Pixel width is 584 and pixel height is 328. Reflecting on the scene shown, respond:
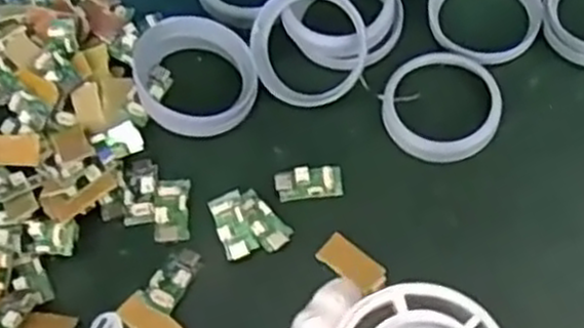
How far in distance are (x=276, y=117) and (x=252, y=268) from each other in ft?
0.27

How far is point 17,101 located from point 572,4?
0.973 feet

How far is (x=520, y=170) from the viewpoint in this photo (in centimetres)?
38.1

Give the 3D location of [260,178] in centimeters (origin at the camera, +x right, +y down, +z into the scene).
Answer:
(-1.5, 0.7, 39.0)

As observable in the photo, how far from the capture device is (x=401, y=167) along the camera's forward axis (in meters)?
0.39

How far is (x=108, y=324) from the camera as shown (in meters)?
0.36

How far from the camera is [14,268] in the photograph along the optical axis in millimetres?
380

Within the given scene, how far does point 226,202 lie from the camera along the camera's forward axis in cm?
37.8

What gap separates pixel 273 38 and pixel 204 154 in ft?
0.24

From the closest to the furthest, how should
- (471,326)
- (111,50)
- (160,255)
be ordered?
(471,326)
(160,255)
(111,50)

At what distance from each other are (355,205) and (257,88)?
8.0 centimetres

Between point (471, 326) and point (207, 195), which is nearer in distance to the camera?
point (471, 326)

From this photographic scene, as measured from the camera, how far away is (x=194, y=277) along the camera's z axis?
0.36m

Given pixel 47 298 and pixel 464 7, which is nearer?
pixel 47 298

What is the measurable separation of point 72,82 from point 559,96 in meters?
0.25

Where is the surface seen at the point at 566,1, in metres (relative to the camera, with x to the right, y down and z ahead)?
(0.149, -0.088, 0.421)

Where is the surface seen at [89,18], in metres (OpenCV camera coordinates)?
(-0.107, -0.077, 0.434)

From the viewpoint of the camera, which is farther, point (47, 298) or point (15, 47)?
point (15, 47)

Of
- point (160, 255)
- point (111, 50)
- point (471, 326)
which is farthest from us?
point (111, 50)

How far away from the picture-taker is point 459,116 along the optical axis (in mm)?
393

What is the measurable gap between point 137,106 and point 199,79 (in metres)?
0.04

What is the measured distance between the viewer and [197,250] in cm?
36.8

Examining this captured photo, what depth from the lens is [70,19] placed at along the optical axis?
0.42 meters
